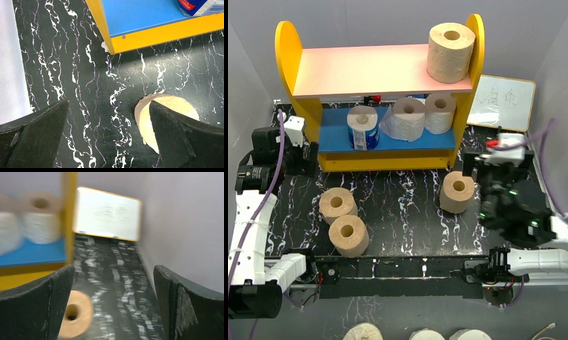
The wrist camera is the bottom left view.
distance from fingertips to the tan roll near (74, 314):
31 cm
